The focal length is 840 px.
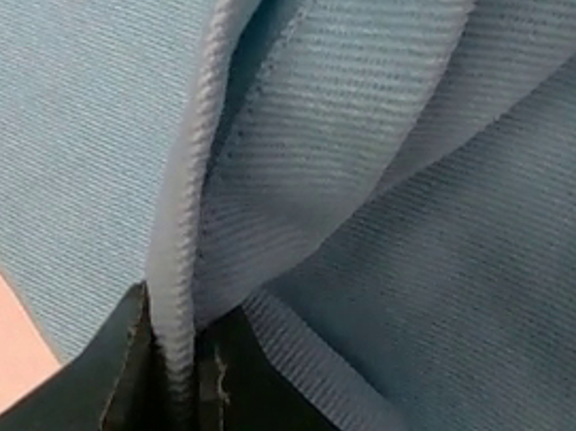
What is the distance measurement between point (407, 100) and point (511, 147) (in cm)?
3.9

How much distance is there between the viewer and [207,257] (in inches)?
5.05

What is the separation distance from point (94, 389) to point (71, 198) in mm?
118

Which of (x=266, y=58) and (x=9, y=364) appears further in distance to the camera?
(x=9, y=364)

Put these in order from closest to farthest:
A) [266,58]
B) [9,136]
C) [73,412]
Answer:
1. [73,412]
2. [266,58]
3. [9,136]

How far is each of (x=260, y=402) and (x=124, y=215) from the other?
116 mm

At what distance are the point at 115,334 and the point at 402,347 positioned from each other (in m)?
0.071

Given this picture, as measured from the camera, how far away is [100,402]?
9.5 centimetres

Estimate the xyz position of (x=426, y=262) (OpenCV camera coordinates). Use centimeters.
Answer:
(2.7, 0.9, 16.8)

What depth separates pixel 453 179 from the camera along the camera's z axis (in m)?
0.161

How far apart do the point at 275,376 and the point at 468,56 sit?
2.57 inches

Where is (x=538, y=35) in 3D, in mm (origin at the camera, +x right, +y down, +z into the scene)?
(39, -28, 135)

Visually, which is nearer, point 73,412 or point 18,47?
point 73,412

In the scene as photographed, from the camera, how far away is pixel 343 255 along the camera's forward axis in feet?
0.562

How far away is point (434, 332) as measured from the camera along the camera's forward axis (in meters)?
0.170

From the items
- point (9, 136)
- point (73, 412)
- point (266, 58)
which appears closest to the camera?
point (73, 412)

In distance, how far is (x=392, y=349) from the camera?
6.83 inches

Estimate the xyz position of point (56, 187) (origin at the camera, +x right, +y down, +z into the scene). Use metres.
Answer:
(-0.061, -0.007, 0.215)

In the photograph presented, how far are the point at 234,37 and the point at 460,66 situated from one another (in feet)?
0.127

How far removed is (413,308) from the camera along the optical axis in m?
0.171

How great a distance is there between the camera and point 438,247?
0.166 meters

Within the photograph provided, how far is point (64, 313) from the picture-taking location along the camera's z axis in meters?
0.205
